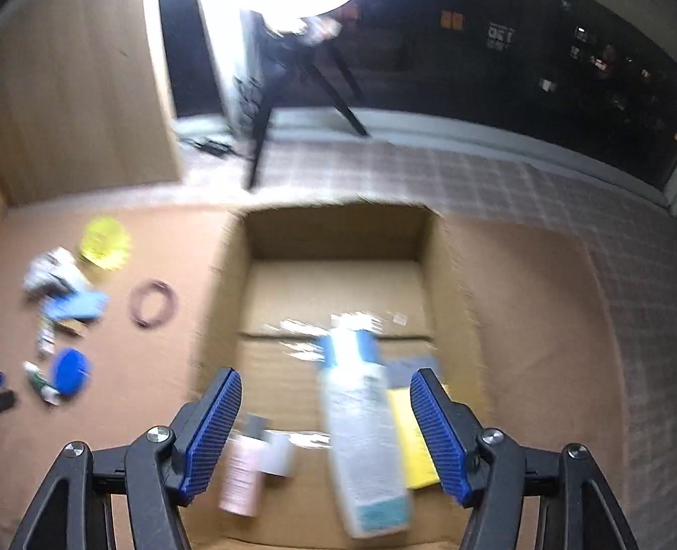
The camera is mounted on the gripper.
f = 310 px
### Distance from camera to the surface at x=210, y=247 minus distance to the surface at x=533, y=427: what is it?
Close to 0.116m.

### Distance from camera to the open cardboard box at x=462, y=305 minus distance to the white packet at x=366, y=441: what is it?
Close to 0.032m.

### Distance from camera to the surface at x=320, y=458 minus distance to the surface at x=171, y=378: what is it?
Close to -0.039m.

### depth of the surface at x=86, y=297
Estimated at 0.272m.

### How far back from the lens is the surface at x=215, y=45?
Around 0.311m.

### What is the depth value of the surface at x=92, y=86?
0.274m from the camera.

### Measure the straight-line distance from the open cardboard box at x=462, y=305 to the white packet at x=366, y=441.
My estimate is 0.111m.

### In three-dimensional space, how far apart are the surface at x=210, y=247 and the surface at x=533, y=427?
Looks like 0.355m.

